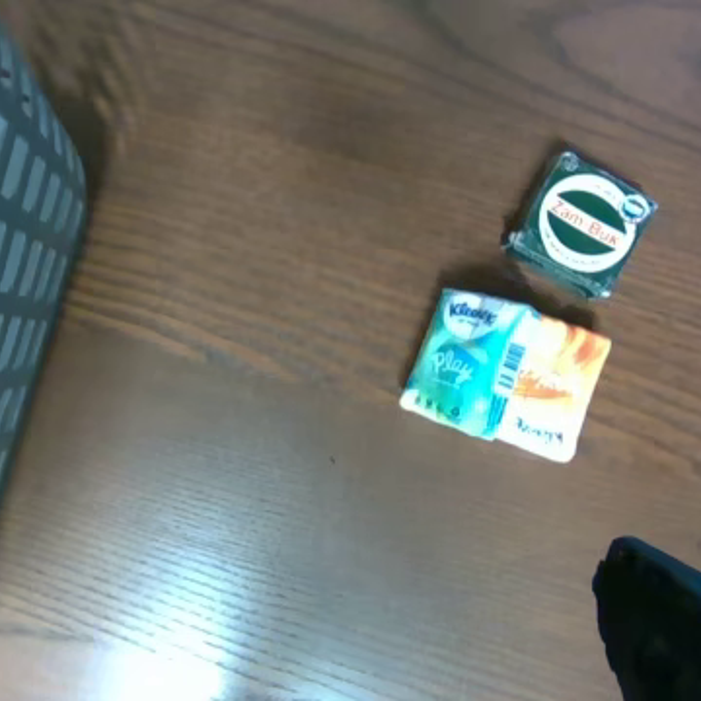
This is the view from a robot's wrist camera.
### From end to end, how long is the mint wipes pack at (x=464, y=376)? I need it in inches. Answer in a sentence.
The real-world length of the mint wipes pack at (x=464, y=376) comes to approximately 2.9 inches.

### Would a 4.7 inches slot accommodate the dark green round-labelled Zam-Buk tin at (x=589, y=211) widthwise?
Yes.

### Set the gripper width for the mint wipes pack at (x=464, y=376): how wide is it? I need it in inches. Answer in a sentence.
The real width of the mint wipes pack at (x=464, y=376) is roughly 2.0 inches.

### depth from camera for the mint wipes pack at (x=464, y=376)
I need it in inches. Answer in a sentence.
The mint wipes pack at (x=464, y=376) has a depth from the camera of 13.4 inches.

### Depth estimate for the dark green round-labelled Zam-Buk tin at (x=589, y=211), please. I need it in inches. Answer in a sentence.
In camera coordinates, the dark green round-labelled Zam-Buk tin at (x=589, y=211) has a depth of 14.1 inches.

